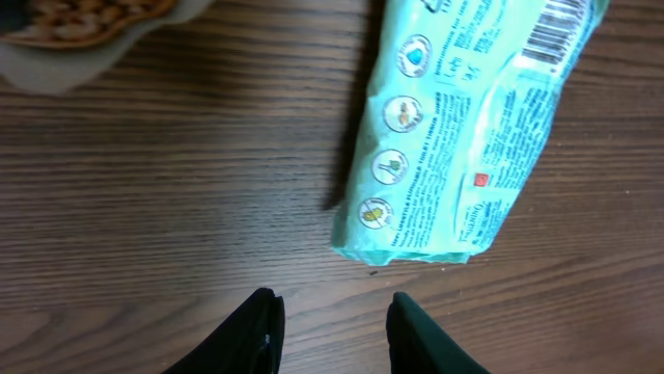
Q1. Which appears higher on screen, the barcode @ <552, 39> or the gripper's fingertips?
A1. the barcode @ <552, 39>

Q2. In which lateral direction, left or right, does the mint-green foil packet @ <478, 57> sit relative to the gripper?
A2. right

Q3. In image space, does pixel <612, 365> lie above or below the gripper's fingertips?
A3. below

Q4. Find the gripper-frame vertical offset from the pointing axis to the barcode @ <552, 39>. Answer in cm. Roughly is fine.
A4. up: 7 centimeters

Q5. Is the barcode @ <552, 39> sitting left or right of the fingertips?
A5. right

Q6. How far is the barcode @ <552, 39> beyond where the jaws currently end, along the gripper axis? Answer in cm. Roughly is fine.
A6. 5 centimeters

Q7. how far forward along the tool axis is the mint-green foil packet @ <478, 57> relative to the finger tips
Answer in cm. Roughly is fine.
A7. 5 centimeters

